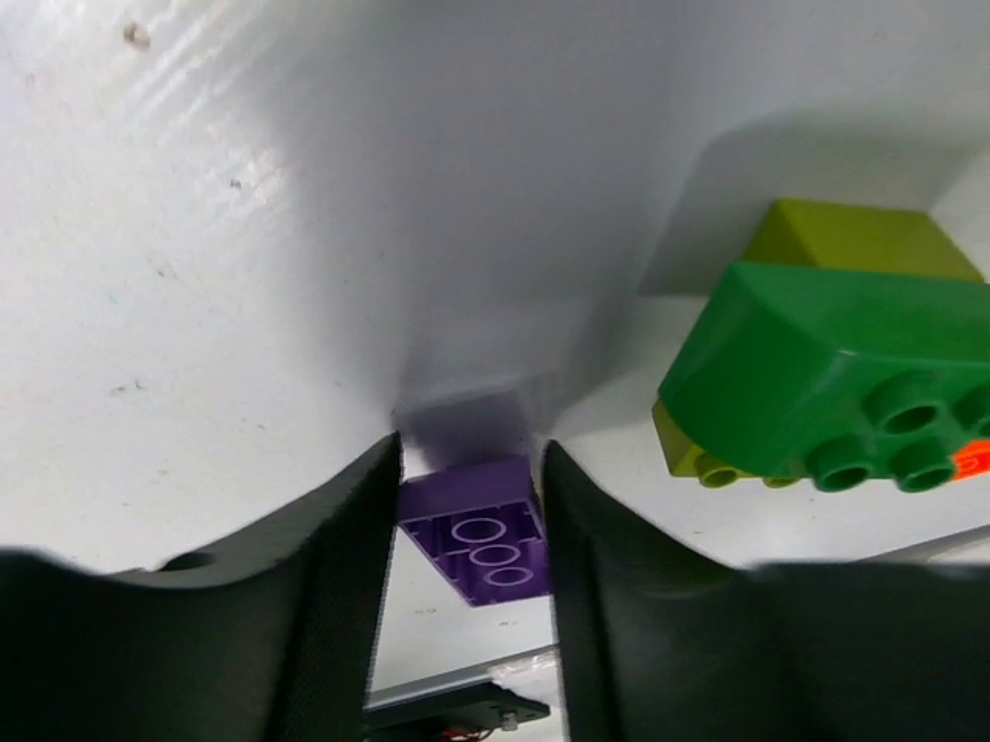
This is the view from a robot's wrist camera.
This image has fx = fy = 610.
<question>Could the fingertips reach the green lego at (832, 377) by traveling at most 4 cm in a straight line? Yes or no?</question>
<answer>no</answer>
<question>Compared with the purple lego at (472, 517), is the green lego at (832, 377) further right or left in the photo?</question>
<answer>right</answer>
<question>Relative to where the green lego at (832, 377) is, is the purple lego at (472, 517) farther from the lens or closer to it?</question>
<answer>farther</answer>
<question>When the purple lego at (472, 517) is moved to the green lego at (832, 377), is the motion up or down in the image?</question>
<answer>up</answer>
